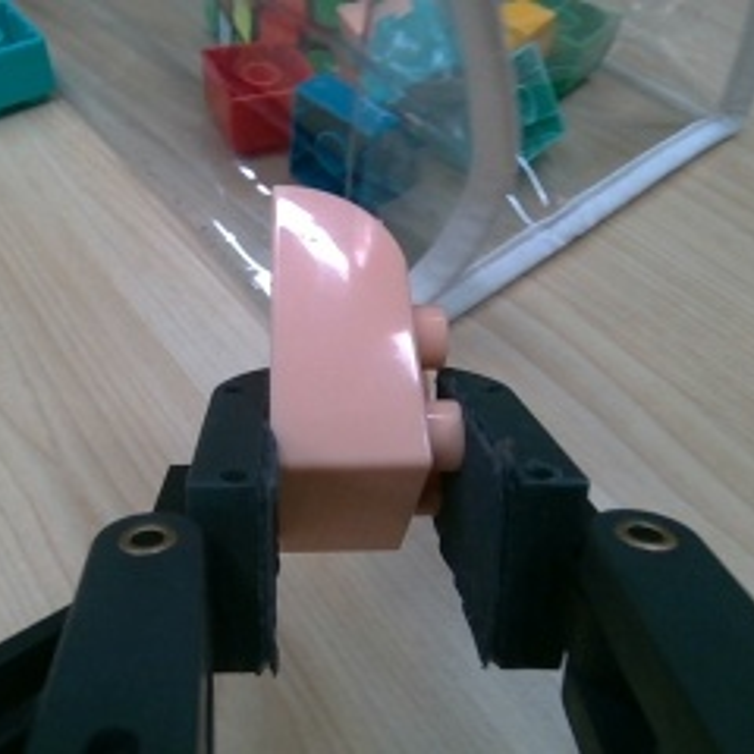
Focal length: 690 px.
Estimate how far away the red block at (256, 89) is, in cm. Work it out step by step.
Real size ≈ 3.6 cm
Endpoints: (256, 45), (256, 152)
Apparent size = 152 − 45 = 107 px
Depth = focal length × real size ÷ apparent size = 690 × 3.6 ÷ 107 = 23.2 cm
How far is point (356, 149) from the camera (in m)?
0.20
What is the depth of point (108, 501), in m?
0.16
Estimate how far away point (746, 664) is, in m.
0.05
